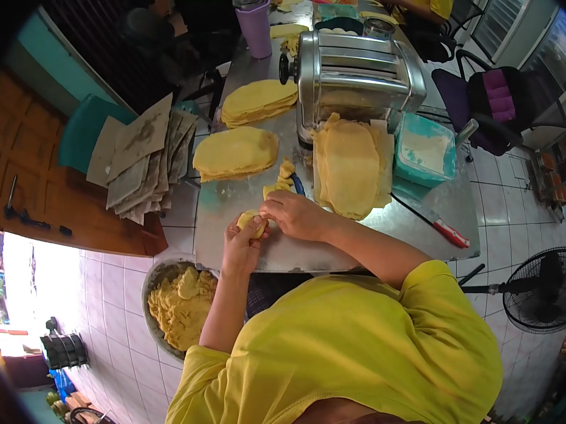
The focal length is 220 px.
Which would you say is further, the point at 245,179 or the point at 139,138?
the point at 139,138

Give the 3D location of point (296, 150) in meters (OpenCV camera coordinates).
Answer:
(0.032, -0.144, 0.498)

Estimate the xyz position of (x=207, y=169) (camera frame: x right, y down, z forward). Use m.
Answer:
(-0.177, -0.099, 0.479)

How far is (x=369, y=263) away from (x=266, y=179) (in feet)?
0.94

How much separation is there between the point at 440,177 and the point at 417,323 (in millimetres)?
313

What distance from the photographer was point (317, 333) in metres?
0.22

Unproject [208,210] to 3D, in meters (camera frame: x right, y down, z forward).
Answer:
(-0.175, -0.003, 0.486)

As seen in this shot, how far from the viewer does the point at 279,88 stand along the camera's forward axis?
479 mm

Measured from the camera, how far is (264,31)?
19.77 inches

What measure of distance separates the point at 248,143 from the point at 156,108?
0.59 meters

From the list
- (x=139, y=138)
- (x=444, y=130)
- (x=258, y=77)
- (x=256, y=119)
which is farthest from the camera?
(x=139, y=138)

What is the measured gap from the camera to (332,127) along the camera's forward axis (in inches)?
16.20

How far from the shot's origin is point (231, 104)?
0.50 meters

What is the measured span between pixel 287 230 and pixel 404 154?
13.82 inches

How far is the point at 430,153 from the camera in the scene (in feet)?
1.43

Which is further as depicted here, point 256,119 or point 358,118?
point 256,119

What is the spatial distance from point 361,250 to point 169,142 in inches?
28.73

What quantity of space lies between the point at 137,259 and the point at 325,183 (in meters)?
1.42

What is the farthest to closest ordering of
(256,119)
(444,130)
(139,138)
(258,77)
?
(139,138) > (258,77) > (256,119) > (444,130)

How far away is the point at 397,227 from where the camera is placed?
425 mm

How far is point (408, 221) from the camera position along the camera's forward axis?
0.42 metres

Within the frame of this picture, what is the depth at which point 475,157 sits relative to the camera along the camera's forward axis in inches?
40.67
